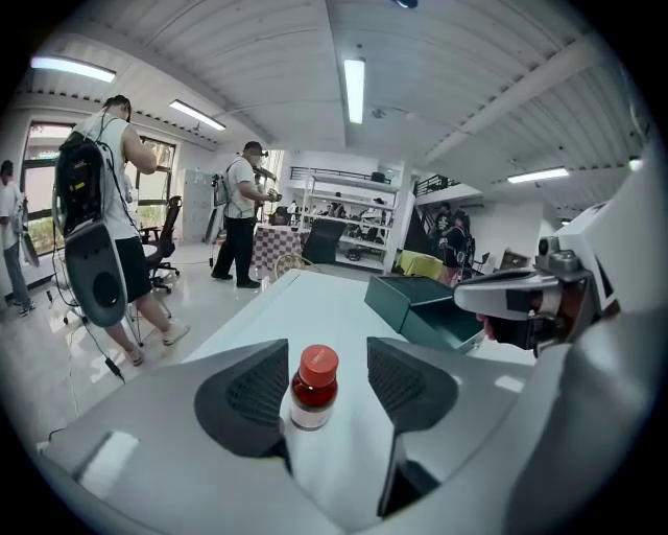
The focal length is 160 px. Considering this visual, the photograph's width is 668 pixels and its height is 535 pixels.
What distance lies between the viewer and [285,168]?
5.948m

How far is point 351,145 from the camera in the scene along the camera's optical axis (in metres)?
3.230

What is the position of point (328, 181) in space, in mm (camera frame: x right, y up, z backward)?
(-32, 1917, -3410)

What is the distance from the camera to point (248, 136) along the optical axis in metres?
3.058

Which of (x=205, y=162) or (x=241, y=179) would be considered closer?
(x=241, y=179)

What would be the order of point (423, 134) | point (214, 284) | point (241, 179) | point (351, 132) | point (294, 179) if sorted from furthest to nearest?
point (294, 179), point (351, 132), point (423, 134), point (214, 284), point (241, 179)

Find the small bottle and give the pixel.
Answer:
[314, 392]

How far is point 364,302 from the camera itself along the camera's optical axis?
43.4 centimetres

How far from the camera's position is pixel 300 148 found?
11.143 ft

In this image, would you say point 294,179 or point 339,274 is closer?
point 339,274

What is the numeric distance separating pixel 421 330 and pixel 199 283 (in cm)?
247.9

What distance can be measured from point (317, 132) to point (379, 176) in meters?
1.671

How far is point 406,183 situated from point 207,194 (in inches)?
201.48

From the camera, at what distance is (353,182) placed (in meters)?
3.165

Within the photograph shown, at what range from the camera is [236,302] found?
5.420 ft

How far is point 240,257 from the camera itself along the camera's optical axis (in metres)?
1.786

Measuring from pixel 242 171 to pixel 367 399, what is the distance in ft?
6.307

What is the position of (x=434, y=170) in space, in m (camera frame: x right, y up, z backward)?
(2.645, 2.352, -3.210)
